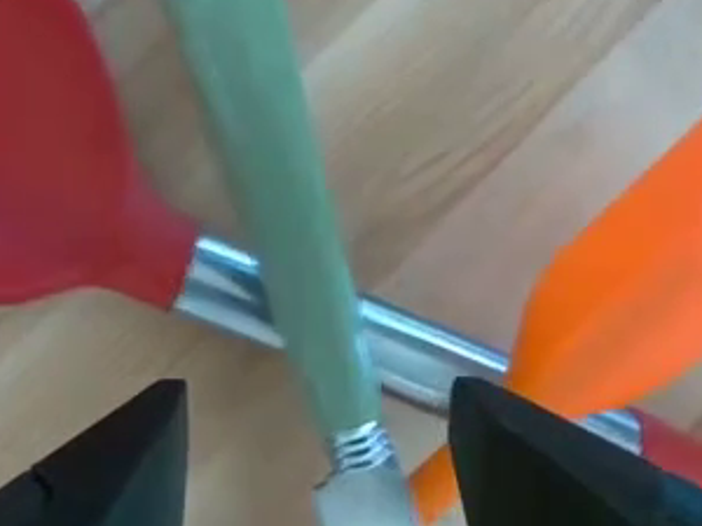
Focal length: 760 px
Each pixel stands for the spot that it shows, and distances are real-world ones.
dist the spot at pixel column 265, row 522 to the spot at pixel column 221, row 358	38 millimetres
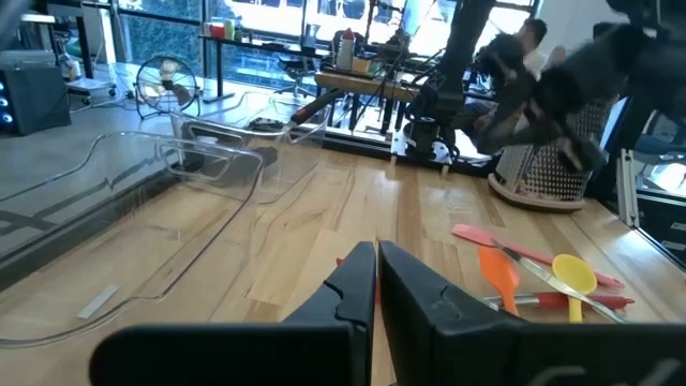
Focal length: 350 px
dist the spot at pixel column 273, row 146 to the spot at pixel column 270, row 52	4129 millimetres
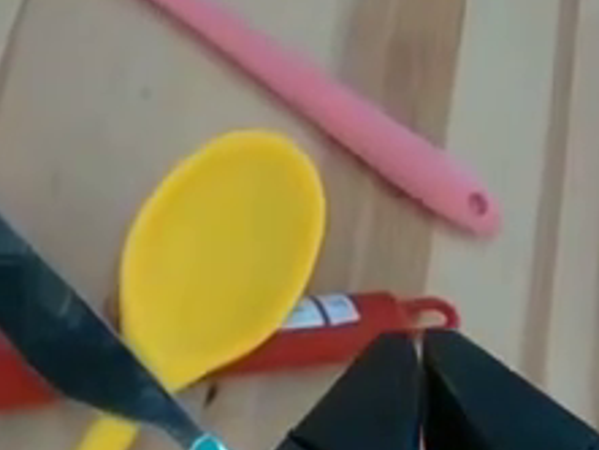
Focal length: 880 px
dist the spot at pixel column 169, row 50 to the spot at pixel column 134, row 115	24 millimetres
